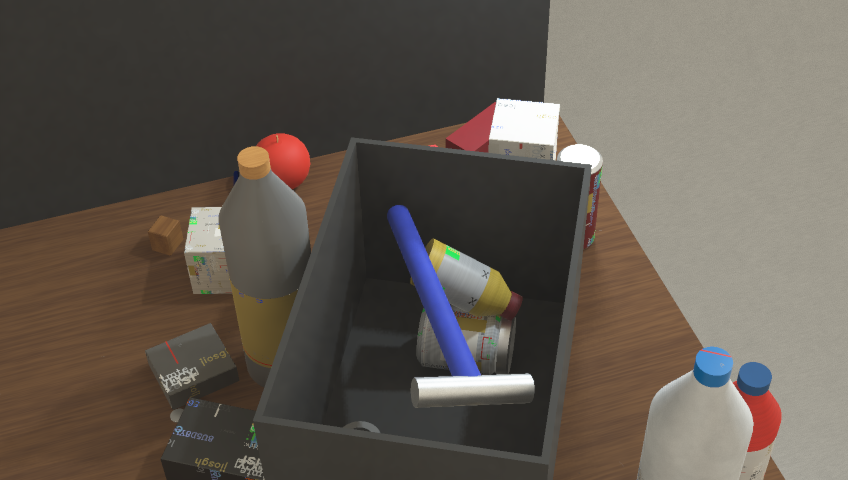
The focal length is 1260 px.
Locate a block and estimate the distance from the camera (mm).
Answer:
[165, 235], 1520 mm

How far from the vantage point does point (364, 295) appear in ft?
4.88

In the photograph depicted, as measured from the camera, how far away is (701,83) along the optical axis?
2.96 metres

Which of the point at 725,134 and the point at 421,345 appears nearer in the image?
the point at 421,345

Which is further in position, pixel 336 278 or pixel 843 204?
pixel 843 204

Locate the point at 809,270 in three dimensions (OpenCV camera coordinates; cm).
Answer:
(78.1, 6.2, 254.5)

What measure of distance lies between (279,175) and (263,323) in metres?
0.31

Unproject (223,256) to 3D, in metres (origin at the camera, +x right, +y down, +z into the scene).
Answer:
(-0.232, 0.019, 1.452)

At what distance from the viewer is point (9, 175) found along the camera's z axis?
1.59 m

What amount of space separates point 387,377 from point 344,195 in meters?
0.22

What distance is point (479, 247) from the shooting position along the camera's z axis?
4.702 feet

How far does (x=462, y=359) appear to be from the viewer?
1.16 meters

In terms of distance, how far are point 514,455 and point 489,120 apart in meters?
0.68

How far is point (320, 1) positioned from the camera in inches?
61.40

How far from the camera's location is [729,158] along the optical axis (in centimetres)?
278.2

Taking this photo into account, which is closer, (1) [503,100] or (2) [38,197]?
(1) [503,100]

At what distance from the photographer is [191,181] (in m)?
1.70

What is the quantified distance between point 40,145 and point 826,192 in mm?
1754
